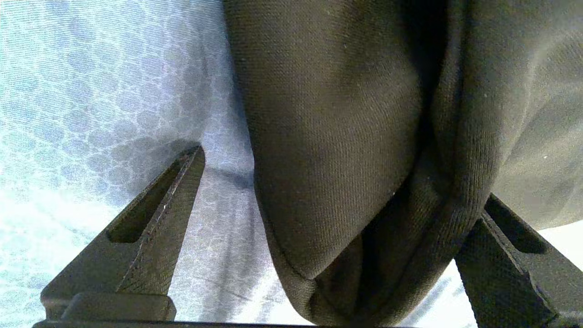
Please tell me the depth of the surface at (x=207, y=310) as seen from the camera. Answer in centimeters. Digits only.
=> 16.0
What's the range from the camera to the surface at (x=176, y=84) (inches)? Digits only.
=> 4.7
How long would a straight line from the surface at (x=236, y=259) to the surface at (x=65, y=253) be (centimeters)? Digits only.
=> 7.5
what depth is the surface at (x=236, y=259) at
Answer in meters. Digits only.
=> 0.158
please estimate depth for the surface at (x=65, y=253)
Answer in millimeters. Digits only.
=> 133
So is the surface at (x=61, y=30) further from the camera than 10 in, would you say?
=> no
